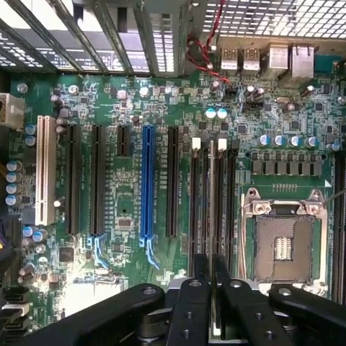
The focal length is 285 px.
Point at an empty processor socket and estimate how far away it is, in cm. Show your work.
Position in the image: (282, 241)
Edges: (256, 249), (310, 249)
Apparent size = 310 - 256 = 54 px
True size ≈ 4.8 cm
Distance from the camera = focal length × true size / apparent size = 285 × 4.8 / 54 = 25.3 cm
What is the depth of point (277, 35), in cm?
20.2
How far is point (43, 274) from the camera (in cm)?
23.3
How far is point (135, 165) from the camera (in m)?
0.24
